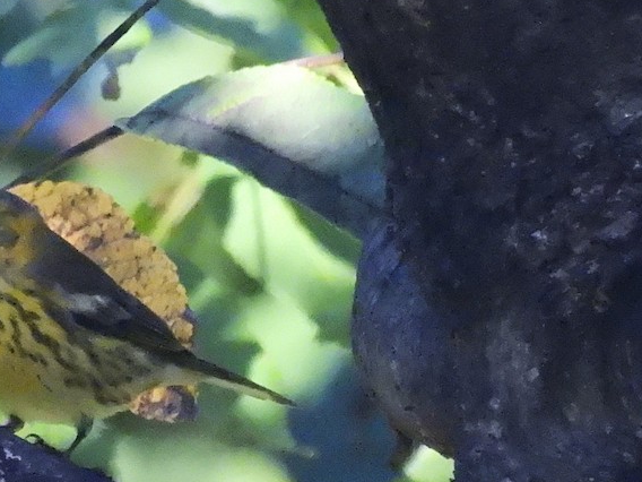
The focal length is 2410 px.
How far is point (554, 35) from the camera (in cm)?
48.3
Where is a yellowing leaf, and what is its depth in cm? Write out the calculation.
Location: (124, 268)
Endpoints: (67, 181), (194, 414)
Span in the image = sqrt((194 - 67)^2 + (414 - 181)^2) = 265 px
True span ≈ 6.9 cm
Depth = focal length * true span / span in the image = 2410 * 6.9 / 265 = 62.8 cm
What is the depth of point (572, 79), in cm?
48.5
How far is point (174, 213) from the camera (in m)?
0.681
